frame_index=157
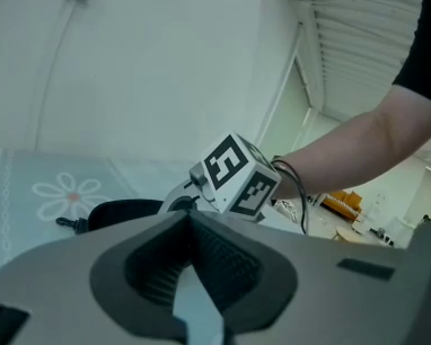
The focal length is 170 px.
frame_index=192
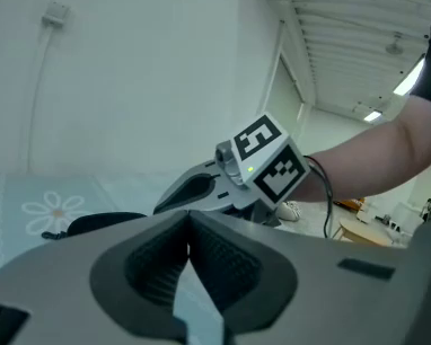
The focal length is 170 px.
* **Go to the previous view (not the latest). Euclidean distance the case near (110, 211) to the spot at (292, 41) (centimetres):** 209
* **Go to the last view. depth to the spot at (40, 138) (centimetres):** 43
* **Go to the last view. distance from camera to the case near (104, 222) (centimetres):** 27
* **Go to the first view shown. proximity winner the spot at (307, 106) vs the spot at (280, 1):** spot at (280, 1)
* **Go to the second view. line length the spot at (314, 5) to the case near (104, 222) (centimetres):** 240
